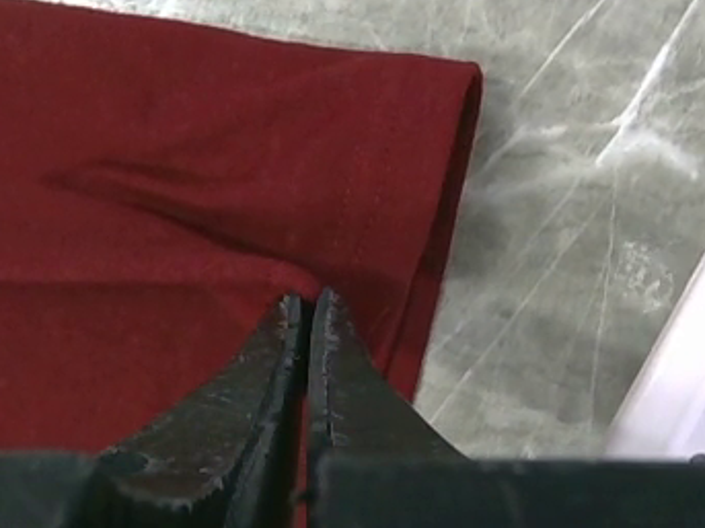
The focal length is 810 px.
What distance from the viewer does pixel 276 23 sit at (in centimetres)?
21.1

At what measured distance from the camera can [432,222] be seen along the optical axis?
8.07 inches

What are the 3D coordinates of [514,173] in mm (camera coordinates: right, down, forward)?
(41, -23, 204)

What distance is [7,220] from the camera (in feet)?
0.746

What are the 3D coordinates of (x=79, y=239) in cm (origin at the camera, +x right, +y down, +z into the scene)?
(-7.6, -0.7, 22.3)

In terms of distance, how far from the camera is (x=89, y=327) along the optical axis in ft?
0.756

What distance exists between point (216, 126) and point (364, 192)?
1.74 inches

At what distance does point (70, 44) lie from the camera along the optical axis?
21.9 centimetres

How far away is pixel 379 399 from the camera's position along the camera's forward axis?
0.097 m

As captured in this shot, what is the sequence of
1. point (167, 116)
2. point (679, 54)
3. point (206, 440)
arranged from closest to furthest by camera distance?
point (206, 440) → point (679, 54) → point (167, 116)

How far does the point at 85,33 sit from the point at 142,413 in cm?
10.8

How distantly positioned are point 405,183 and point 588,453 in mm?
82

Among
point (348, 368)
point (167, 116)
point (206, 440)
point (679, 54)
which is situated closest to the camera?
point (206, 440)

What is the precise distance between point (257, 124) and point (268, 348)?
4.22 inches

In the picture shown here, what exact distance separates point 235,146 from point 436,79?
2.20 inches

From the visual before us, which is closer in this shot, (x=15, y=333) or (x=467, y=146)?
(x=467, y=146)

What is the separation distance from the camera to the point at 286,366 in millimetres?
109

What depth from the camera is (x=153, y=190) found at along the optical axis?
21.7cm

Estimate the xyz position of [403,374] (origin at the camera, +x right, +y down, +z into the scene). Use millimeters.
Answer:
(13, 28, 212)

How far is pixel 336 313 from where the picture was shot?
13.4cm

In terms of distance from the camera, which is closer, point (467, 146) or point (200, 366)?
point (467, 146)

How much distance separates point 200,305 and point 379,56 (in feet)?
0.273

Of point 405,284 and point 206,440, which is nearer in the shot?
point 206,440
